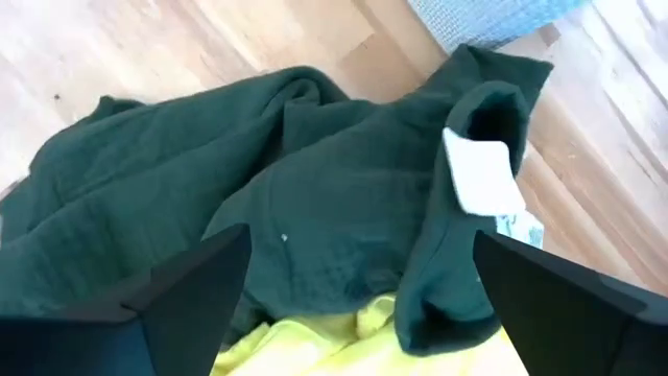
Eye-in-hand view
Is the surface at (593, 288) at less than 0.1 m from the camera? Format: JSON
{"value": true}
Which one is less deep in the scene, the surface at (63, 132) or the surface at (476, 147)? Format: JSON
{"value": "surface at (476, 147)"}
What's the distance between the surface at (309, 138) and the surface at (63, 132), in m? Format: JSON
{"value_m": 0.16}
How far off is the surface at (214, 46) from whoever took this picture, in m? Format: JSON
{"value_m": 0.24}
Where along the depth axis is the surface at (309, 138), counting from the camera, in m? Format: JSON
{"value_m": 0.20}
